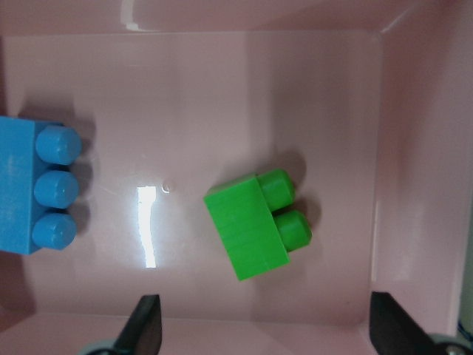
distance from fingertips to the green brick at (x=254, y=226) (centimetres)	7.3
